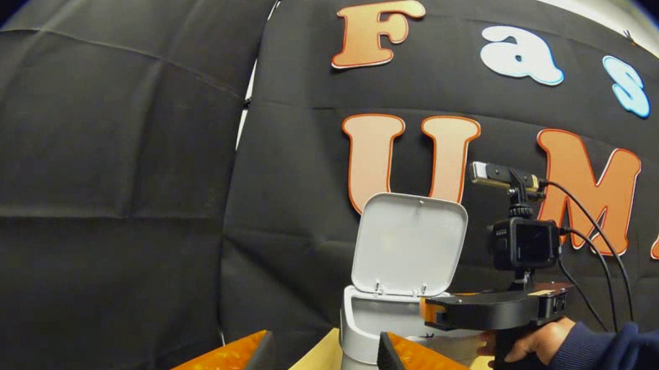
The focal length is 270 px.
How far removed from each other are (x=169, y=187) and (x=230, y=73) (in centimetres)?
42.0

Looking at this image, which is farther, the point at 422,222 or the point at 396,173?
the point at 396,173

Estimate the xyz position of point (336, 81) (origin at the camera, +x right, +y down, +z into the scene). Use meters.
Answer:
(0.021, -0.353, 0.750)

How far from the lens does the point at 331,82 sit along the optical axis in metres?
0.756

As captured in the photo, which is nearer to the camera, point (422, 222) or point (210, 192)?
point (422, 222)

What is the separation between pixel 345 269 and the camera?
0.694 m

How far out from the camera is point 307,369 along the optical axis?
1.608 ft

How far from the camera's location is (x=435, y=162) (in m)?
0.601

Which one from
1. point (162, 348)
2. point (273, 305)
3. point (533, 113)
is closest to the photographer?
point (162, 348)

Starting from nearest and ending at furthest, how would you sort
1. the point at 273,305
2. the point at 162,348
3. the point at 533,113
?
the point at 162,348, the point at 533,113, the point at 273,305

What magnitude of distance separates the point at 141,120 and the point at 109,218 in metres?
0.245

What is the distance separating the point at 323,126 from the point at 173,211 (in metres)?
0.473

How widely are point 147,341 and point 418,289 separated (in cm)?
63.6

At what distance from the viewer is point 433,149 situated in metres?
0.609

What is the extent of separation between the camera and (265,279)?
0.731m

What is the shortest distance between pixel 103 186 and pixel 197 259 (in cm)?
33.0

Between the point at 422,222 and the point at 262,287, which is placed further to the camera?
the point at 262,287

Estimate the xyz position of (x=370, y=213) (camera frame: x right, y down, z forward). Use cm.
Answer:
(7.2, 5.6, 46.6)

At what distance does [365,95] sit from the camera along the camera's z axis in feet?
2.331

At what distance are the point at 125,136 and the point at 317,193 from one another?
509 millimetres

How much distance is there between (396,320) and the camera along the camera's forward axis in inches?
18.24

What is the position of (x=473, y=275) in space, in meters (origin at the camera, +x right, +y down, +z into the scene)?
(0.360, 0.247, 0.563)

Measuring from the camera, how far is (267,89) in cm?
75.8
